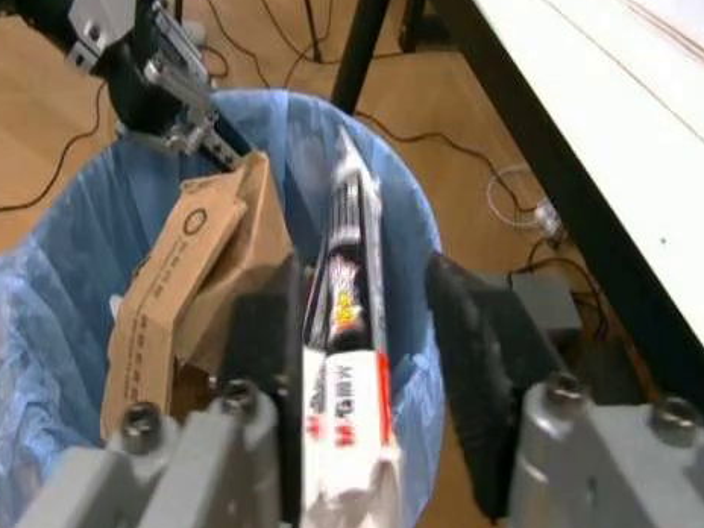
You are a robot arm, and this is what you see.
1. how far away is the bin @ column 31, row 325 from the surface at column 434, row 116
Give it in feet. Number only.
5
2. In this picture, how far from the camera is the surface at column 322, row 67 in feet? Number only.
6
3. Of the bin @ column 31, row 325 and the surface at column 135, row 229, which sits deeper in the scene?
surface at column 135, row 229
4. Need the closer of the surface at column 474, row 94 and the surface at column 449, row 238 to the camera.
surface at column 449, row 238
5. Please identify which of the surface at column 533, row 273 and the surface at column 434, row 116 is nearest the camera.
surface at column 533, row 273
6. depth from camera for the surface at column 584, row 100
Give it in feet. Number only.
1
7. how far the surface at column 322, row 67 from the surface at column 533, row 273
Give it in feet. Number only.
3
